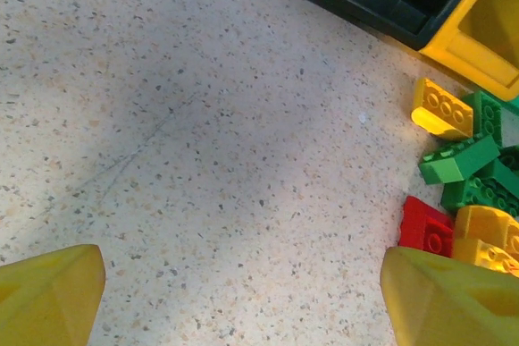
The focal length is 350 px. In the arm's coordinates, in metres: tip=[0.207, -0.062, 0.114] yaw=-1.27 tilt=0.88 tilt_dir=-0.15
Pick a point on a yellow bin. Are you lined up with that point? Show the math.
Yellow bin: at (478, 43)
Spot straight below the gripper: (150, 254)
Gap right in the image ≈ 0.253 m
Gap up in the image ≈ 0.169 m
Image right, in the arm's axes = (cos(yaw), sin(yaw)) = (cos(-1.27), sin(-1.27)) = (0.296, -0.955)
Image up, in the arm's axes = (-sin(yaw), cos(yaw)) = (0.955, 0.296)
Move = gap right × image right + gap up × image up = 0.253 × (0.296, -0.955) + 0.169 × (0.955, 0.296) = (0.236, -0.192) m
Target = tip + move = (0.207, -0.062) + (0.236, -0.192) = (0.443, -0.254) m
Distance to move = √(0.236² + (-0.192)²) = 0.304 m
Lined up (within 0.02 m)? 0.304 ≥ 0.02, so no
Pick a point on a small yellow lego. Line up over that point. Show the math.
Small yellow lego: at (489, 224)
Spot straight below the gripper: (150, 254)
Gap right in the image ≈ 0.247 m
Gap up in the image ≈ 0.019 m
Image right, in the arm's axes = (cos(yaw), sin(yaw)) = (cos(-1.27), sin(-1.27)) = (0.296, -0.955)
Image up, in the arm's axes = (-sin(yaw), cos(yaw)) = (0.955, 0.296)
Move = gap right × image right + gap up × image up = 0.247 × (0.296, -0.955) + 0.019 × (0.955, 0.296) = (0.091, -0.230) m
Target = tip + move = (0.207, -0.062) + (0.091, -0.230) = (0.298, -0.292) m
Distance to move = √(0.091² + (-0.230)²) = 0.247 m
Lined up to begin with (within 0.02 m)? 0.247 ≥ 0.02, so no
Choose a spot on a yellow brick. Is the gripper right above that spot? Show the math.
Yellow brick: at (439, 113)
Spot straight below the gripper: (150, 254)
Gap right in the image ≈ 0.226 m
Gap up in the image ≈ 0.110 m
Image right, in the arm's axes = (cos(yaw), sin(yaw)) = (cos(-1.27), sin(-1.27)) = (0.296, -0.955)
Image up, in the arm's axes = (-sin(yaw), cos(yaw)) = (0.955, 0.296)
Move = gap right × image right + gap up × image up = 0.226 × (0.296, -0.955) + 0.110 × (0.955, 0.296) = (0.172, -0.183) m
Target = tip + move = (0.207, -0.062) + (0.172, -0.183) = (0.379, -0.245) m
Distance to move = √(0.172² + (-0.183)²) = 0.251 m
Lined up (within 0.02 m)? 0.251 ≥ 0.02, so no
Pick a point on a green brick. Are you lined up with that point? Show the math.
Green brick: at (457, 160)
Spot straight below the gripper: (150, 254)
Gap right in the image ≈ 0.223 m
Gap up in the image ≈ 0.067 m
Image right, in the arm's axes = (cos(yaw), sin(yaw)) = (cos(-1.27), sin(-1.27)) = (0.296, -0.955)
Image up, in the arm's axes = (-sin(yaw), cos(yaw)) = (0.955, 0.296)
Move = gap right × image right + gap up × image up = 0.223 × (0.296, -0.955) + 0.067 × (0.955, 0.296) = (0.130, -0.193) m
Target = tip + move = (0.207, -0.062) + (0.130, -0.193) = (0.337, -0.255) m
Distance to move = √(0.130² + (-0.193)²) = 0.233 m
Lined up (within 0.02 m)? 0.233 ≥ 0.02, so no
